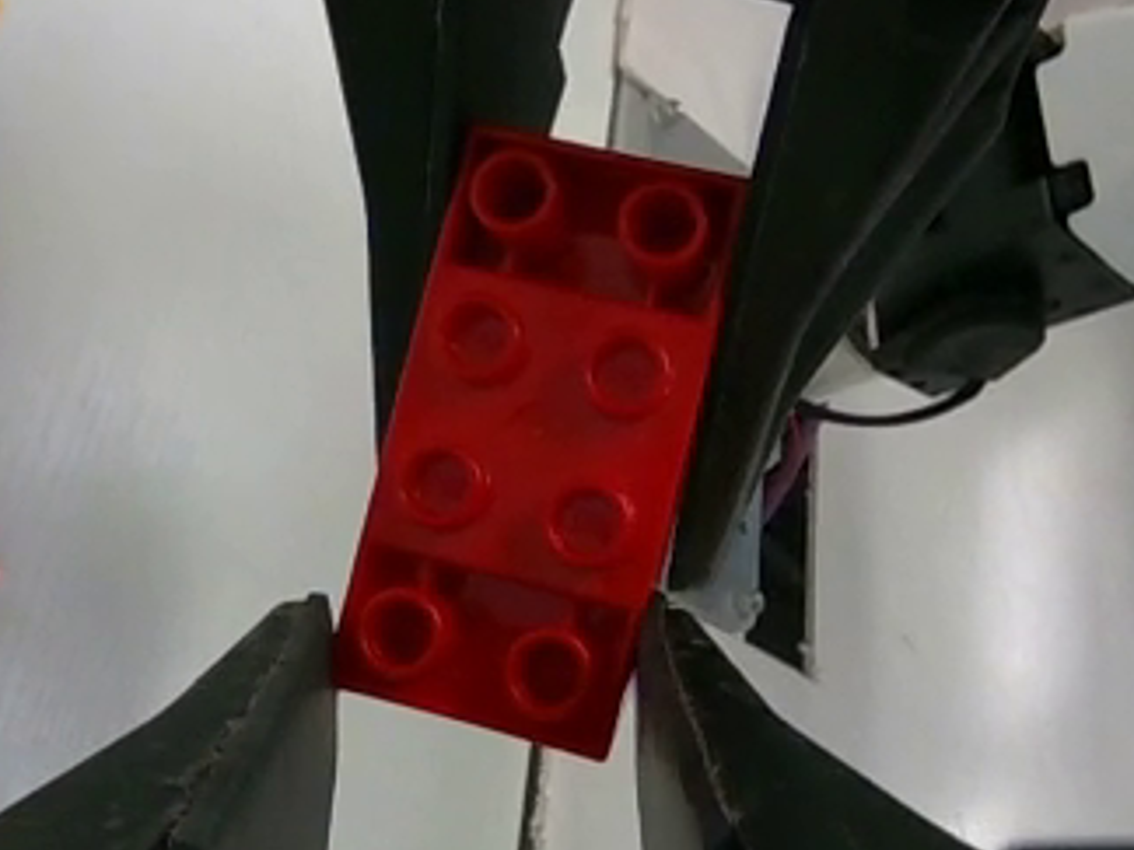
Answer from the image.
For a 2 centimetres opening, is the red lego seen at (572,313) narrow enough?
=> nope
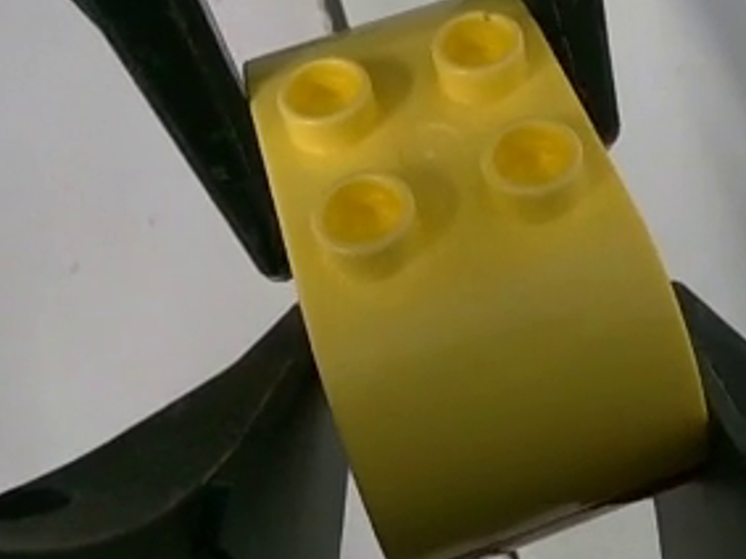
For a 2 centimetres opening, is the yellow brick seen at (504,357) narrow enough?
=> nope
